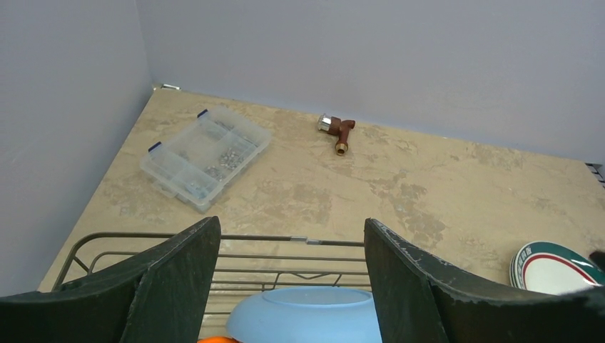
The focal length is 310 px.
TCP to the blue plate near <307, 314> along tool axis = 7 mm.
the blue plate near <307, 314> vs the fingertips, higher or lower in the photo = Lower.
